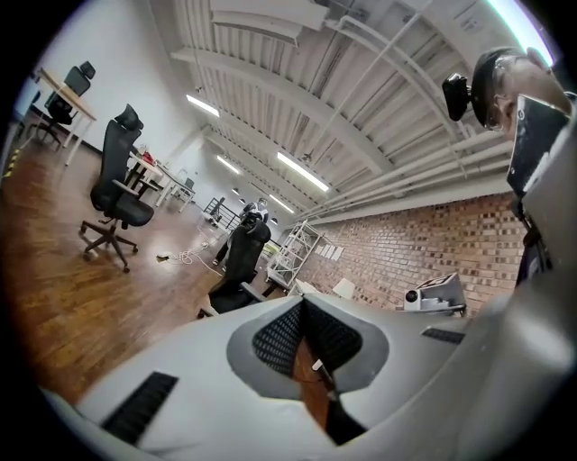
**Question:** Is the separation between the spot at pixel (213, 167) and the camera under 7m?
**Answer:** Yes

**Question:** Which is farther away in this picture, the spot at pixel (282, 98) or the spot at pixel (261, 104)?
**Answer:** The spot at pixel (261, 104)

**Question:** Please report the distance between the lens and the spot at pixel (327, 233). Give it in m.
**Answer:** Roughly 3.53m

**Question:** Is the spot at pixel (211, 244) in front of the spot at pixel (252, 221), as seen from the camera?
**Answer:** No

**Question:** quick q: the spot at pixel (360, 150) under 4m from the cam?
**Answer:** Yes

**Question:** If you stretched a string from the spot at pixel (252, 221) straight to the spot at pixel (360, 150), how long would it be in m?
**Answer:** Roughly 2.05m

